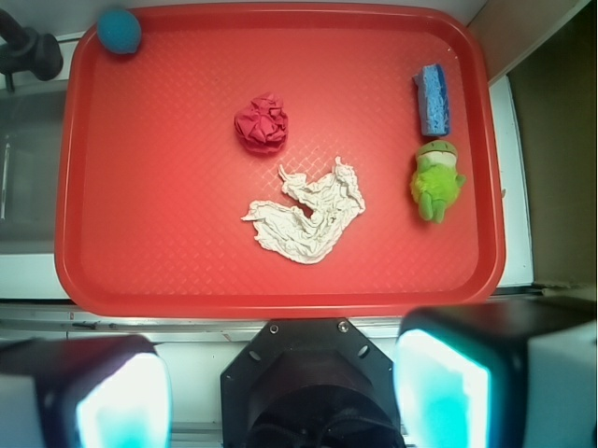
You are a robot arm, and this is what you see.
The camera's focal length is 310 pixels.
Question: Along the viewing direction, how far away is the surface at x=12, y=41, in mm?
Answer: 277 mm.

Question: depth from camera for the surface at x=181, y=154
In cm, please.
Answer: 31.6 cm.

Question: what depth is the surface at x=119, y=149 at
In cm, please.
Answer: 31.6 cm.

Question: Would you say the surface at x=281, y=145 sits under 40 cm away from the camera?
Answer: Yes.

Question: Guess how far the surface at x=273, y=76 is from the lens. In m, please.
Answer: 0.325 m.

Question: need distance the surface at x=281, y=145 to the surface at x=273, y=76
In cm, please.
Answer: 8.1 cm.

